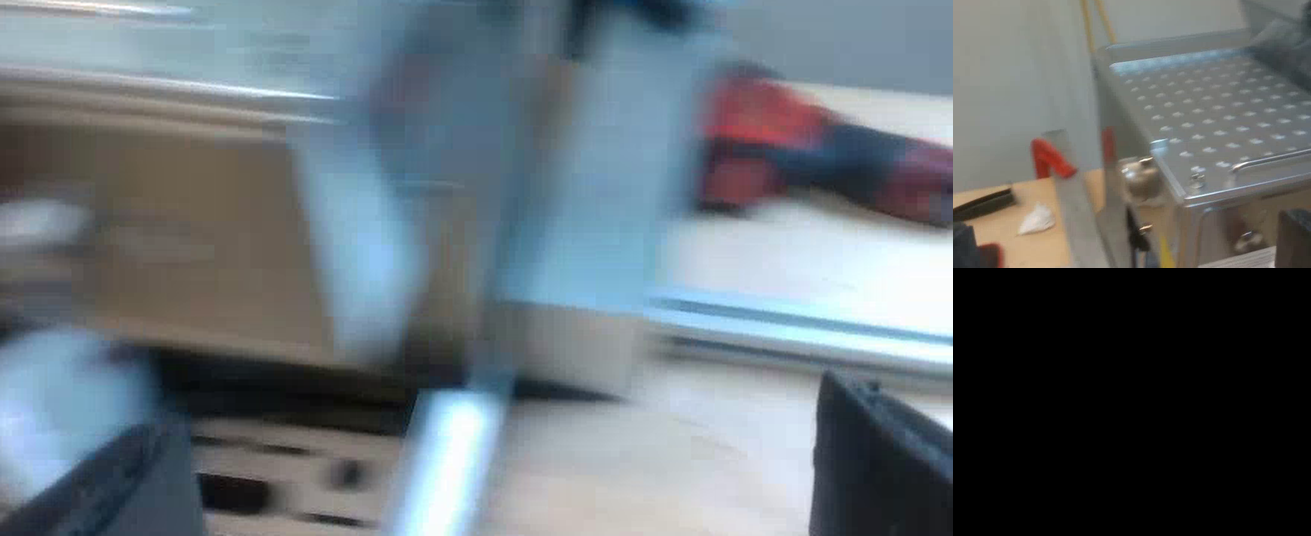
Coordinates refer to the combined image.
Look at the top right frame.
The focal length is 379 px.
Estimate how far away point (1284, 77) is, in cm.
34.7
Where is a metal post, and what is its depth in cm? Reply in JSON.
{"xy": [1079, 227], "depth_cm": 56.7}
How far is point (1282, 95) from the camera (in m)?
0.321
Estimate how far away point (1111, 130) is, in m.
0.380
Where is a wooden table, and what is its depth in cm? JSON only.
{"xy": [1035, 246], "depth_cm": 60.1}
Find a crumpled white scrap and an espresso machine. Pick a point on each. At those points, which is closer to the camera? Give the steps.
Crumpled white scrap: at (1038, 218), depth ≈ 61.7 cm
Espresso machine: at (1211, 121), depth ≈ 29.0 cm
Comparison: 29.0 < 61.7
Answer: espresso machine
